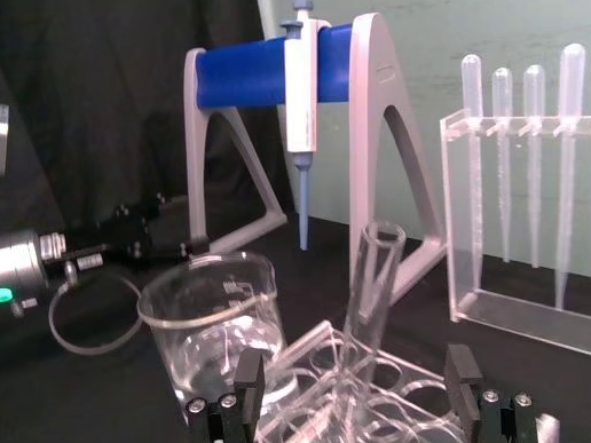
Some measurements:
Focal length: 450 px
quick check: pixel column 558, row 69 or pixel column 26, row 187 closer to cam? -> Pixel column 558, row 69
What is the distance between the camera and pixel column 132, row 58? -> About 85.4 cm
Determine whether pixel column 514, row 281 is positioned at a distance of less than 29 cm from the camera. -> Nope
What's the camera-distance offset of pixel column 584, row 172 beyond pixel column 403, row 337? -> About 26.9 cm
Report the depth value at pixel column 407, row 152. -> About 46.1 cm
